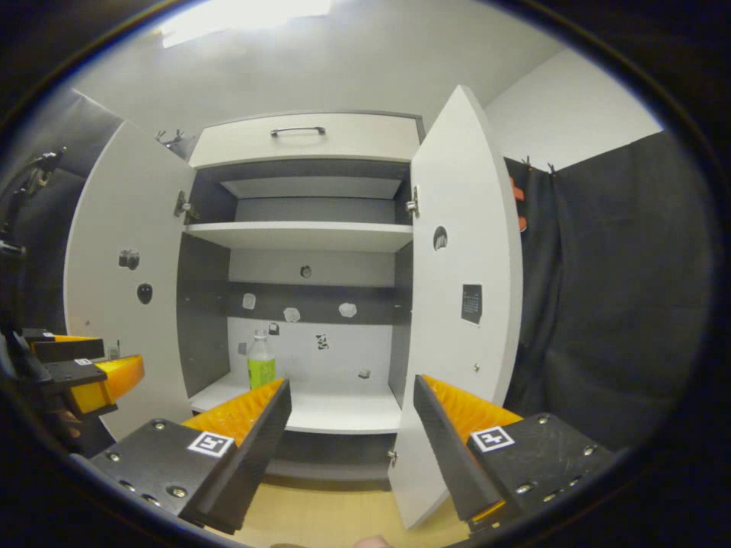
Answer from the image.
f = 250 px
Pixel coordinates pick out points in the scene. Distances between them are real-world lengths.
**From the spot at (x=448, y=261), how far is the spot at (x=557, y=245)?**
about 95.9 centimeters

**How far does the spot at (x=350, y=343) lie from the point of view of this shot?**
about 70.2 centimeters

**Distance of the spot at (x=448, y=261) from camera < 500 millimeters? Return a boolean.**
true

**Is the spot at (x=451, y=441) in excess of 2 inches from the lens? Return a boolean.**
true

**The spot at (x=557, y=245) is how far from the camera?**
about 84.8 centimeters

